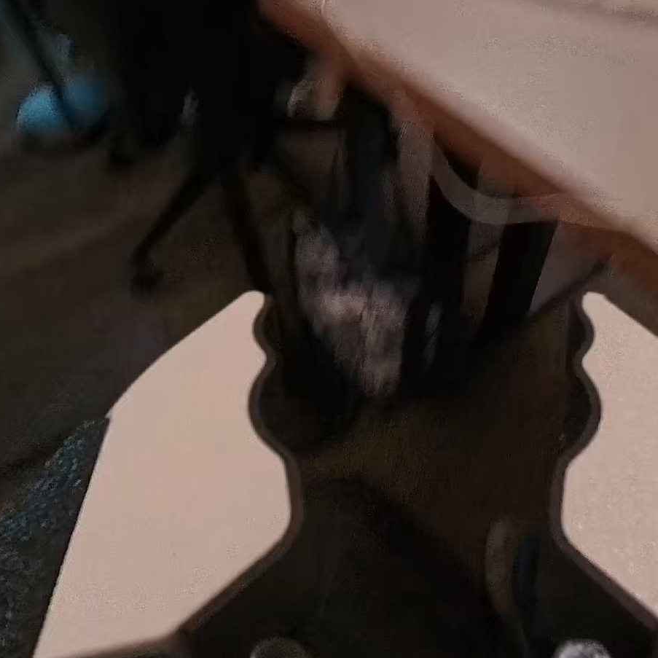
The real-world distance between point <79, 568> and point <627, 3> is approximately 0.519m.
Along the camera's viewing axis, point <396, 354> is 0.751m out.
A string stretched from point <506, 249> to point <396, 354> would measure 0.351m.
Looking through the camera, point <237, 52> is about 0.796m away.
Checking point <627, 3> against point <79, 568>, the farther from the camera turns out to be point <627, 3>.
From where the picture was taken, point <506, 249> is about 0.969m away.
